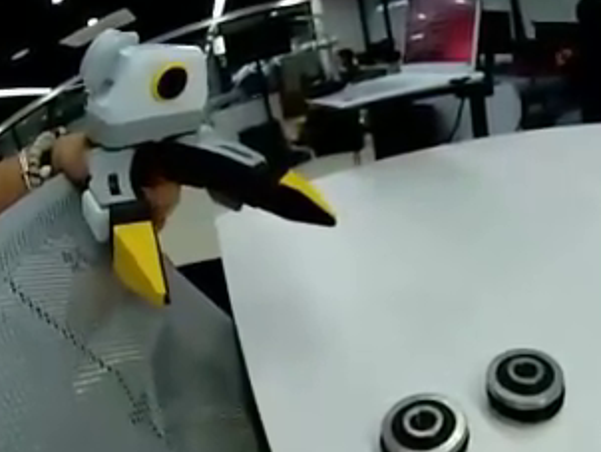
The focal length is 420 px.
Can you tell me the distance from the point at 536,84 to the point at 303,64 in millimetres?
2328

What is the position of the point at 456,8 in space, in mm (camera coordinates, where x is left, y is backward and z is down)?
(-241, -666, -416)

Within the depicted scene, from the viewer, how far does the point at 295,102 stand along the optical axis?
3.724 metres

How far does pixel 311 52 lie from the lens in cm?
366.6

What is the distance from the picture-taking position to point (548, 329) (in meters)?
0.228

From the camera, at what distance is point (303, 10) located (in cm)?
464.3

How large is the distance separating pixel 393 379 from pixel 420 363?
2.1cm

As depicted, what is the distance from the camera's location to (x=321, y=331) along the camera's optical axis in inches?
11.54

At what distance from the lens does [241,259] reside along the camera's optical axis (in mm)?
448

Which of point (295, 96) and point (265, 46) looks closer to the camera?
point (265, 46)

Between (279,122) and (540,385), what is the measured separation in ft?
11.548

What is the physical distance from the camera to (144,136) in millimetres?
261

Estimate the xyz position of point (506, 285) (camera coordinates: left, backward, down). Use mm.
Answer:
(-151, -283, 40)

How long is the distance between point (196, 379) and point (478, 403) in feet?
0.601

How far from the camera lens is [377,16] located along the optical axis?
15.080ft

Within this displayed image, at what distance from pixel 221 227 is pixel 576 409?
0.481 m

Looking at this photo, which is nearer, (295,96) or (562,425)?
(562,425)

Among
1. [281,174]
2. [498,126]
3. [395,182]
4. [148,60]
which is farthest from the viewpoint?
[498,126]

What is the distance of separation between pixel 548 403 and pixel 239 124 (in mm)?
3512

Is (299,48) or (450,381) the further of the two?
(299,48)

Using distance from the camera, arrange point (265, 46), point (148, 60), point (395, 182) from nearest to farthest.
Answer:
point (148, 60) → point (395, 182) → point (265, 46)

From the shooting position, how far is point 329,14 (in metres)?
4.632

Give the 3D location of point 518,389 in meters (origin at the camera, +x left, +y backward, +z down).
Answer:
(-0.106, -0.175, 0.078)
